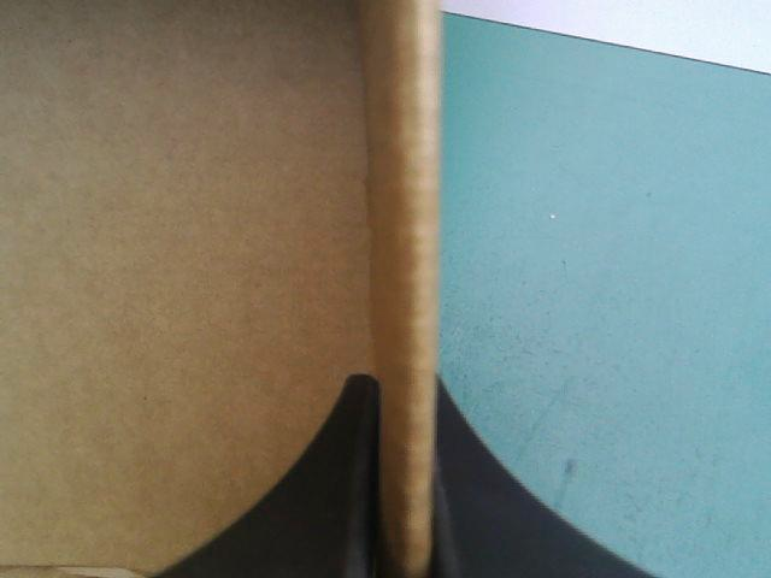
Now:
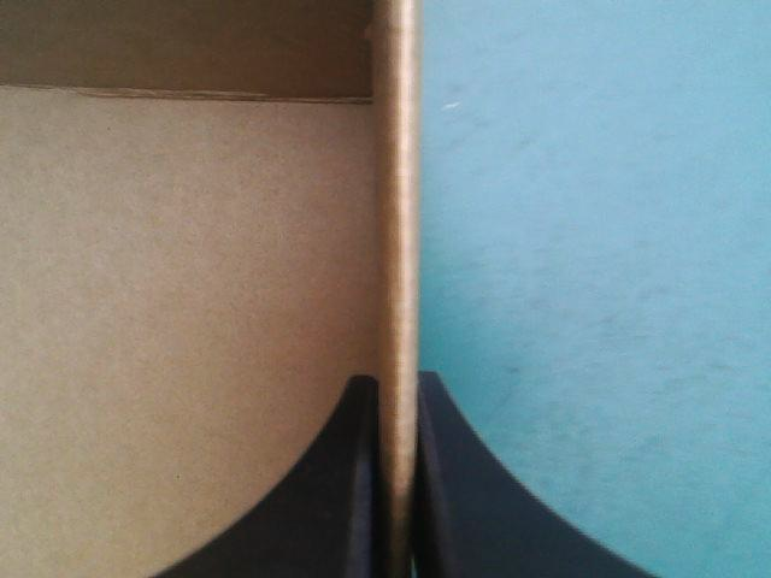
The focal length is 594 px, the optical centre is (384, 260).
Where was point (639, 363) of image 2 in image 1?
[489, 346]
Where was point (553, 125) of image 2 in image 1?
[456, 246]
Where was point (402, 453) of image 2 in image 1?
moved
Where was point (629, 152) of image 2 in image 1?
[488, 258]
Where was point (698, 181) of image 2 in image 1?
[517, 271]
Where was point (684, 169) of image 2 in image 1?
[512, 266]
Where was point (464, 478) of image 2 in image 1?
on the gripper
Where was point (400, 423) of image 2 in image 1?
moved
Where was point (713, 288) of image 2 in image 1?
[523, 316]
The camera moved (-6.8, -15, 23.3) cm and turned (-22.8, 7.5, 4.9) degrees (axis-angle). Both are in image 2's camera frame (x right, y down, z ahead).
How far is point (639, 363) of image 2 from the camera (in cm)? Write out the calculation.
Same point in image 1: (489, 346)
Lens distortion: small
Corrected for the turn = (489, 346) rotated by (22.8, -7.5, -4.9) degrees = (408, 100)
Disparity in y = 100 - 363 = -263 px
Pixels from centre = 100 - 260 = -160 px
Depth = (focal length * move down - pixels from centre * move ahead) / disparity = (594 * (-15) - (-160) * 23.3) / (-263) = (-8910 - (-3728)) / (-263) = -5182 / (-263) = 19.7 cm
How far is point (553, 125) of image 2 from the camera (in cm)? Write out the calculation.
Same point in image 1: (456, 246)
Lens distortion: small
Corrected for the turn = (456, 246) rotated by (22.8, -7.5, -4.9) degrees = (368, -9)
Disparity in x = 368 - 553 = -185 px
Pixels from centre = 368 - 384 = -16 px
Depth = (focal length * move right - pixels from centre * move ahead) / disparity = (594 * (-6.8) - (-16) * 23.3) / (-185) = (-4039.2 - (-372.8)) / (-185) = -3666.4 / (-185) = 19.8 cm
